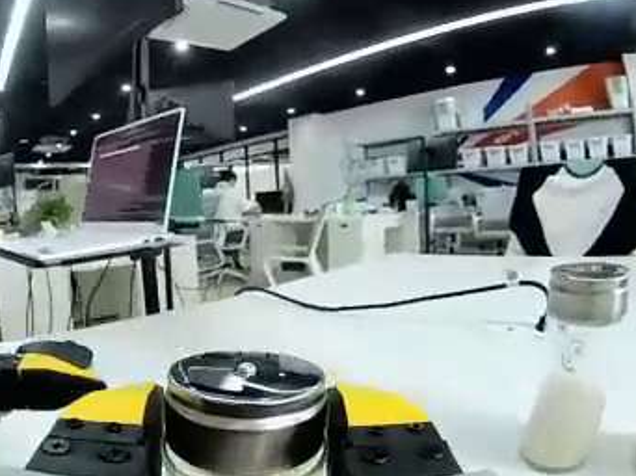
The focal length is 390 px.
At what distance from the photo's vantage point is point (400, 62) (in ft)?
16.31

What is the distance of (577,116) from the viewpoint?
3.83 metres

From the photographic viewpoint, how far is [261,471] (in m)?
0.09

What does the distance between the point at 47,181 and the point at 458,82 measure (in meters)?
6.52

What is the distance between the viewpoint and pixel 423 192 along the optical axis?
3703 millimetres

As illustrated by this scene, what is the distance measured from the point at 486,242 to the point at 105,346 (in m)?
4.01

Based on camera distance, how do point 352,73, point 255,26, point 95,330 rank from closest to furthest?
point 95,330 → point 255,26 → point 352,73

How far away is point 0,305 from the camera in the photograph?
146.4 cm

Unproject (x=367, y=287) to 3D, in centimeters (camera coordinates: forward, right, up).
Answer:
(76.5, 9.8, -9.6)

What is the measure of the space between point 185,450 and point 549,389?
8.01 inches

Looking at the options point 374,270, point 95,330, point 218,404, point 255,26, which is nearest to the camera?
point 218,404

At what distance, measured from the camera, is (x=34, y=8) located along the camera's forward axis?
8.028 ft

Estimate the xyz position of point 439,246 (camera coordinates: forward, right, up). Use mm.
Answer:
(4423, 1422, -109)

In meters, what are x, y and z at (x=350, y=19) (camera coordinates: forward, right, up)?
(3.774, 0.436, 2.329)

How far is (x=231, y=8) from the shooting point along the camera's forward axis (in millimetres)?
2656

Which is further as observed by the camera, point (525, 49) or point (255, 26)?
point (525, 49)

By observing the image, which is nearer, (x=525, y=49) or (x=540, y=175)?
(x=540, y=175)

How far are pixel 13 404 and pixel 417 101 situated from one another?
5792 mm

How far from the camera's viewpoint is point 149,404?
0.294 feet

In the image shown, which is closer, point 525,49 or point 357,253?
point 357,253

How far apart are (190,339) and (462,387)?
0.33 metres

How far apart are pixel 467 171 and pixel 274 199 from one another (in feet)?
9.18

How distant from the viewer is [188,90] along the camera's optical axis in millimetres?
1897
